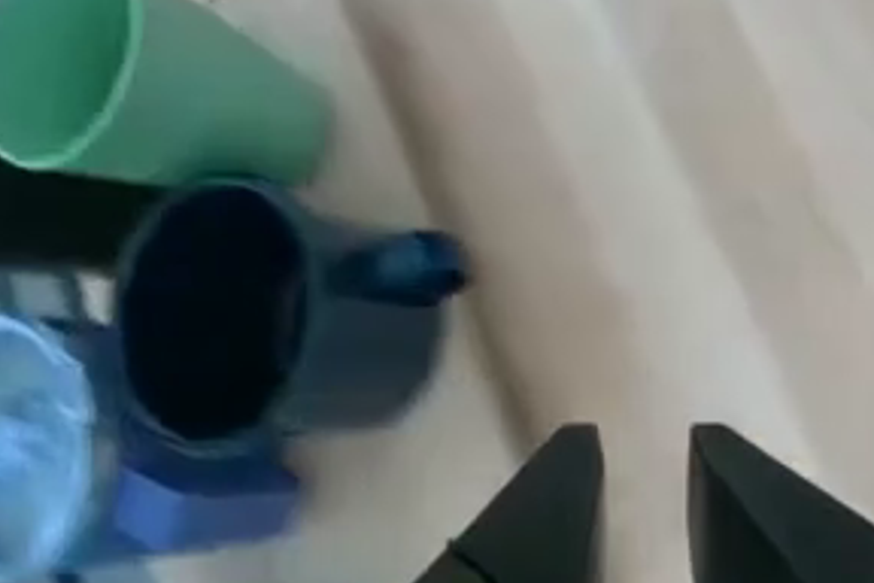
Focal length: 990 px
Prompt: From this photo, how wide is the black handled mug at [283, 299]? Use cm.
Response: My estimate is 8.1 cm.

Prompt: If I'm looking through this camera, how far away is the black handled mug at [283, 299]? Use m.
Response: Looks like 0.382 m.

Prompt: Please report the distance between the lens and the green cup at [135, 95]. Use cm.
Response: The camera is 33.0 cm from the green cup at [135, 95].

